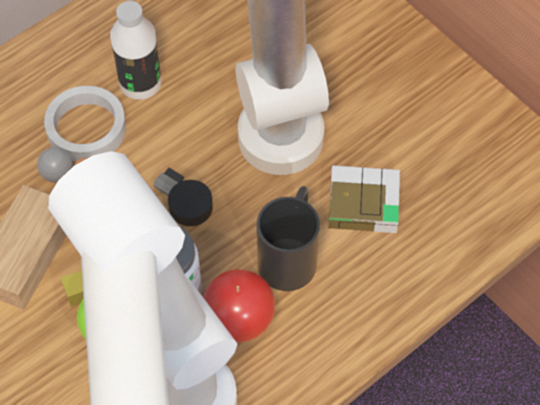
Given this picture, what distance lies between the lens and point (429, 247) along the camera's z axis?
4.733ft

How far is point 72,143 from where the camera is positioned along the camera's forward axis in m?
1.49

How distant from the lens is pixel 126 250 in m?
0.90

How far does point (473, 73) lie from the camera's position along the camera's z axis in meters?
1.57

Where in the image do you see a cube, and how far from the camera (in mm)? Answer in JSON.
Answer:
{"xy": [73, 288], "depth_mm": 1386}

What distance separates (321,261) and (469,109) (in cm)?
28.9

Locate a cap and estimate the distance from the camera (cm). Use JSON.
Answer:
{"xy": [190, 202], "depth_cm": 144.8}

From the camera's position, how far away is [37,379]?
4.461ft

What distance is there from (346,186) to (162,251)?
551 millimetres

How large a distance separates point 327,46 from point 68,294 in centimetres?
47.9

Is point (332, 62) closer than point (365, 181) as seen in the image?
No

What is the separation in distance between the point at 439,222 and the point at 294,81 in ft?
0.83

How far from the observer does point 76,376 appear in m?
1.36

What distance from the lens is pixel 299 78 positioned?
1375mm

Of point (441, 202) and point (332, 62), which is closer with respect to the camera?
point (441, 202)

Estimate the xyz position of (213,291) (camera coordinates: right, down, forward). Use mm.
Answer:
(-62, 98, 1339)

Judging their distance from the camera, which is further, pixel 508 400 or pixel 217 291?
pixel 508 400

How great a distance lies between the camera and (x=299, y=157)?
4.810ft

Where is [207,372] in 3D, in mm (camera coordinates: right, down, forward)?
(-61, 165, 1186)
